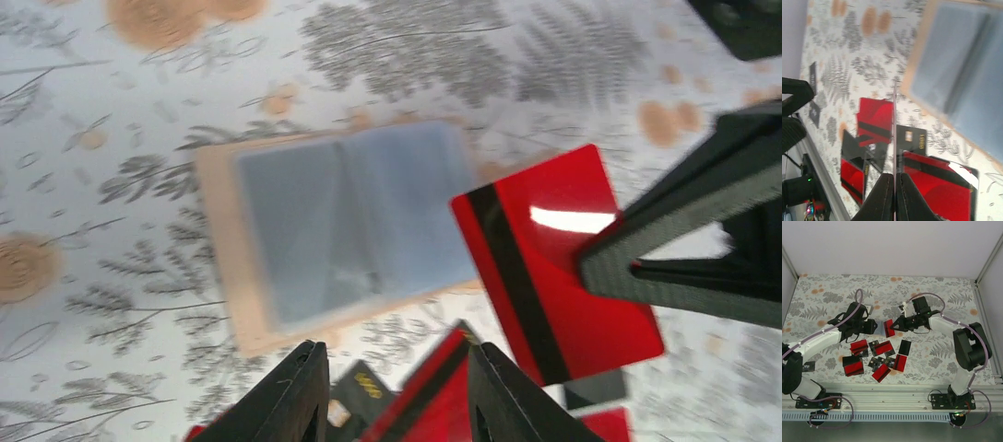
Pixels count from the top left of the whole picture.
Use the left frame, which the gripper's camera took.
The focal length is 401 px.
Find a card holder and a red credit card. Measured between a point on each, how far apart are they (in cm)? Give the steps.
Card holder: pixel (341, 231), depth ≈ 21.7 cm
Red credit card: pixel (553, 266), depth ≈ 14.5 cm
Difference in the image plane ≈ 8.7 cm
Depth difference = 21.7 - 14.5 = 7.2 cm
Distance = sqrt(difference in the image plane^2 + depth difference^2) = sqrt(8.7^2 + 7.2^2) = 11.3 cm
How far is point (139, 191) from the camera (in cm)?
18.9
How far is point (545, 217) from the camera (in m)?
0.141
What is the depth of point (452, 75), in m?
0.265
